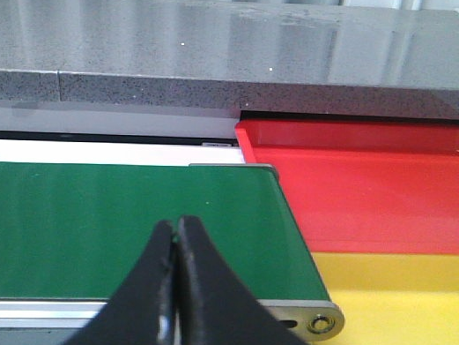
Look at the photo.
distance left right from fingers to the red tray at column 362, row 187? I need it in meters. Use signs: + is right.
0.204
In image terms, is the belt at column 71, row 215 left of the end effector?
Yes
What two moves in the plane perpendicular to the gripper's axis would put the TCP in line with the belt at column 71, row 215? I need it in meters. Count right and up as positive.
-0.078, -0.094
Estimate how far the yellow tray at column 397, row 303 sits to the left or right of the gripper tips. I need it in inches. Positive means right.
6.6
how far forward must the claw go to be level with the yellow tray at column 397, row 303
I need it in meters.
0.173
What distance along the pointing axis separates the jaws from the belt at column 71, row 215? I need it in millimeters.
173
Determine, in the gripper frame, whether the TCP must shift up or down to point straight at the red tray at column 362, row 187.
down
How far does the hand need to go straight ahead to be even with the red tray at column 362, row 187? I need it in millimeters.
339
